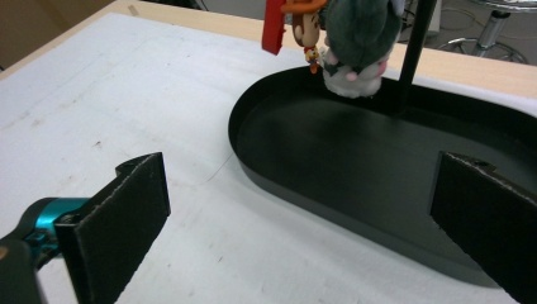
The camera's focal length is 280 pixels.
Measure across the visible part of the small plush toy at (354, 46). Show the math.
Physical size ≈ 5.3 cm
Endpoints: (327, 44), (390, 50)
Size in the image = √((390 − 327)² + (50 − 44)²) = 63 px
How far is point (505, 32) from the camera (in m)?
1.252
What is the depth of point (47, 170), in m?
0.321
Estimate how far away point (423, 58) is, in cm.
36.0
